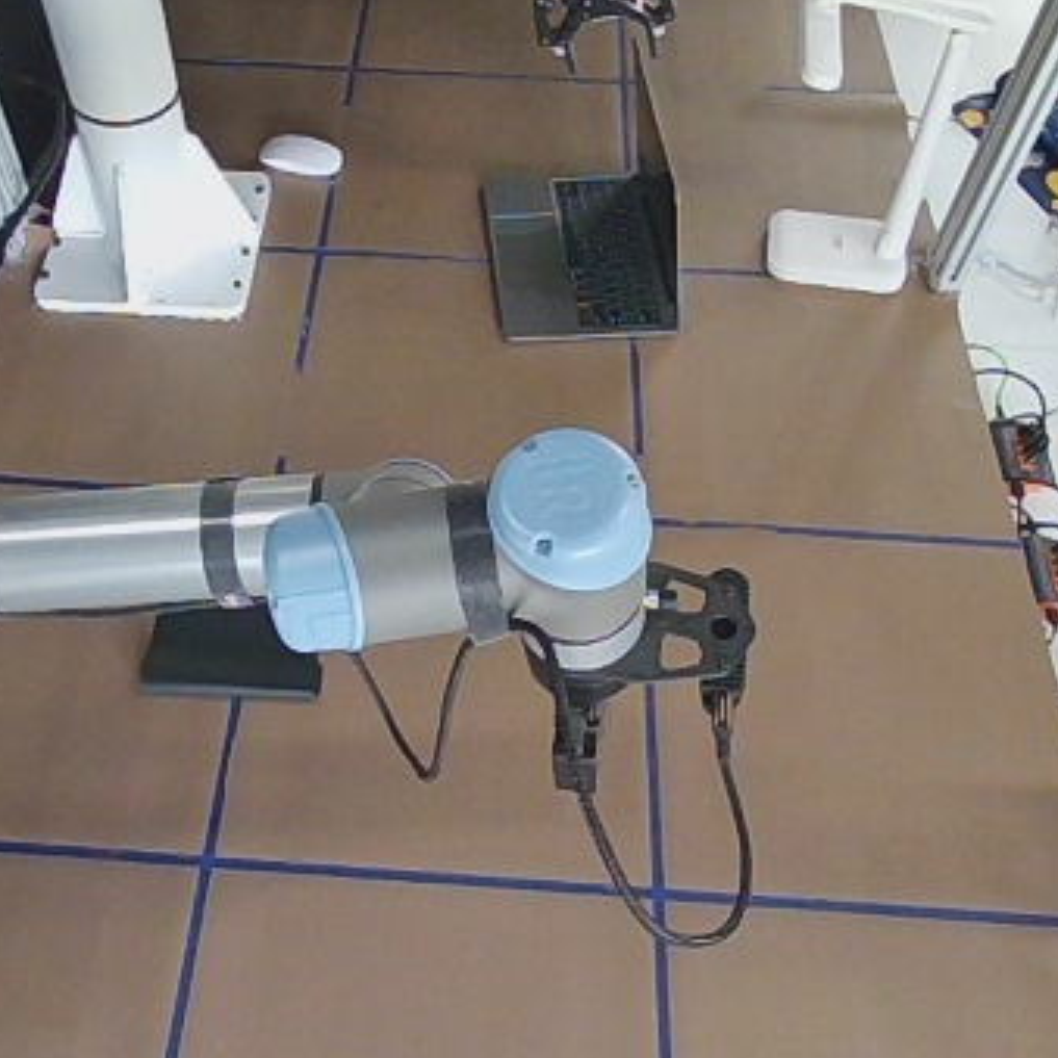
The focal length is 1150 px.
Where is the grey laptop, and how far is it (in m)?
(575, 257), 1.467 m
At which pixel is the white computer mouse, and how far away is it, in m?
(301, 154), 1.565 m
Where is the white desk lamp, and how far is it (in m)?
(834, 251), 1.447 m
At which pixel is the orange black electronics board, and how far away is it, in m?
(1056, 557), 1.288 m
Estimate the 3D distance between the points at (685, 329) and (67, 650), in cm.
80.5
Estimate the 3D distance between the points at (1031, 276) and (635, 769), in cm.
102.4
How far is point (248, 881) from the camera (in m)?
1.01
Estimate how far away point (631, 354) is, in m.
1.38
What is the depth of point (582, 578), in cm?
54.7
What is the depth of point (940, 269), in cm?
142.5
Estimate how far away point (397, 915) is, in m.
1.00
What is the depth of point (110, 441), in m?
1.30
